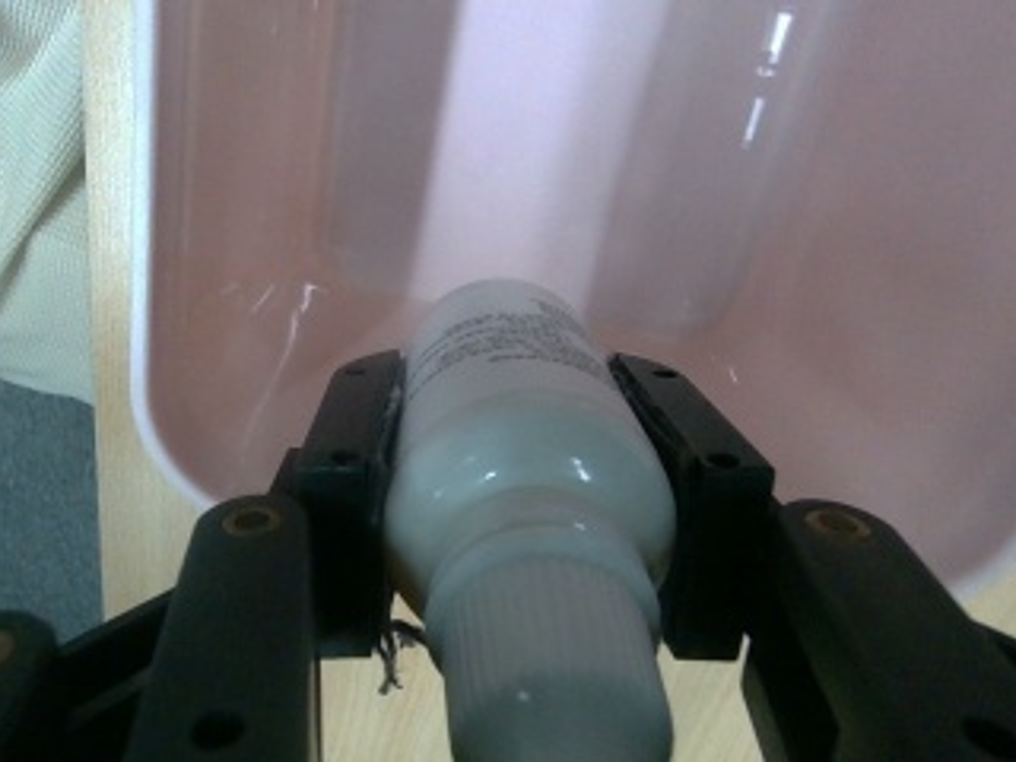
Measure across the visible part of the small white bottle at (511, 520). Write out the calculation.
Actual span ≈ 3.1 cm
Endpoints: (385, 520), (671, 520)
Span in pixels = 671 - 385 = 286 px
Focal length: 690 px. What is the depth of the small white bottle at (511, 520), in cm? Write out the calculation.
Distance = focal length * actual span / span in pixels = 690 * 3.1 / 286 = 7.5 cm
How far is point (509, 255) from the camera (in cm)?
22.9
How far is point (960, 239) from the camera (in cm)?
16.0
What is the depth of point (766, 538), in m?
0.075
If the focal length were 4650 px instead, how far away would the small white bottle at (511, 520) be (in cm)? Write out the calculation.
Distance = focal length * actual span / span in pixels = 4650 * 3.1 / 286 = 50.4 cm
